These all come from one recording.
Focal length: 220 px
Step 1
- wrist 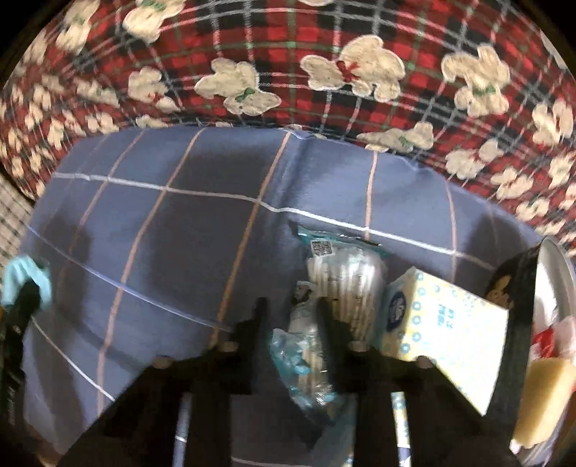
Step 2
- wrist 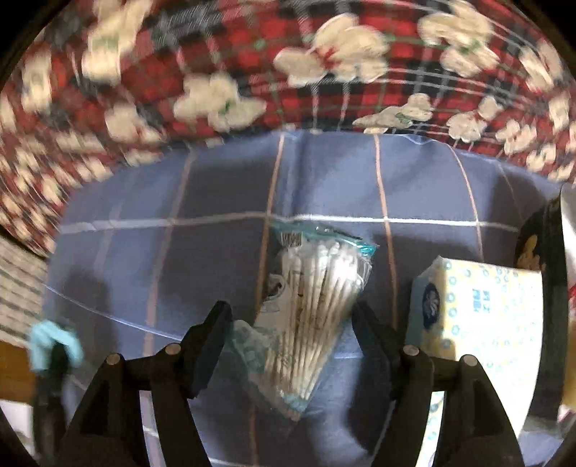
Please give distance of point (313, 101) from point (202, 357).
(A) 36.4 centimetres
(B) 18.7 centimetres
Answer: (B) 18.7 centimetres
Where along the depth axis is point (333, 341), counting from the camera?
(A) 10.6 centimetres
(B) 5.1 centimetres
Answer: (A) 10.6 centimetres
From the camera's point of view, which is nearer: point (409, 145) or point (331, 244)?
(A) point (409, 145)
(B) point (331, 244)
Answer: (B) point (331, 244)
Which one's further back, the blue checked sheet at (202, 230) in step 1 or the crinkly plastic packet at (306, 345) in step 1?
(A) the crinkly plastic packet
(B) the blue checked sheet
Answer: (B) the blue checked sheet
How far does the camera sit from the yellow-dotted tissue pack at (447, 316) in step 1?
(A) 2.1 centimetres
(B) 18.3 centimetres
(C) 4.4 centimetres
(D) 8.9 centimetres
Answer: (D) 8.9 centimetres
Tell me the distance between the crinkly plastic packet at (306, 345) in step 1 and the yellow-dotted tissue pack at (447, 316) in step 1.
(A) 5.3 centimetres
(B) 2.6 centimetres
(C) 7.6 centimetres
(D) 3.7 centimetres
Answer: (C) 7.6 centimetres
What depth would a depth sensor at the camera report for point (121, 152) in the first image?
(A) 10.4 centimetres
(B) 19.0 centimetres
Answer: (B) 19.0 centimetres
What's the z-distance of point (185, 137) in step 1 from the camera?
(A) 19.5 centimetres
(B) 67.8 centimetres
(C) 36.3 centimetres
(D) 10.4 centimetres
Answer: (A) 19.5 centimetres
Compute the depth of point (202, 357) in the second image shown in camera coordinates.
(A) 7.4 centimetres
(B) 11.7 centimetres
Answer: (A) 7.4 centimetres
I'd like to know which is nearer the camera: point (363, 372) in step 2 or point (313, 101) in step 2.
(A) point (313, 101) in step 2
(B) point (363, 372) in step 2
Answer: (B) point (363, 372) in step 2
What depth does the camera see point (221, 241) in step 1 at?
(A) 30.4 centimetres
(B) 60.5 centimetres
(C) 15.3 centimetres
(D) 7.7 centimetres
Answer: (C) 15.3 centimetres
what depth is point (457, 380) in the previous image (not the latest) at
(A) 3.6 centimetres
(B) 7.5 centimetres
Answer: (B) 7.5 centimetres
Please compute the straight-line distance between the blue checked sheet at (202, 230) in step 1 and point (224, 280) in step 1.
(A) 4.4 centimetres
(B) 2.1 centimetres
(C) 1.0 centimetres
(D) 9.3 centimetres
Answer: (A) 4.4 centimetres
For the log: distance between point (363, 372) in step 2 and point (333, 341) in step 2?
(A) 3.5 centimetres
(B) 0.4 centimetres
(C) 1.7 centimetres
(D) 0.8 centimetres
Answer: (A) 3.5 centimetres
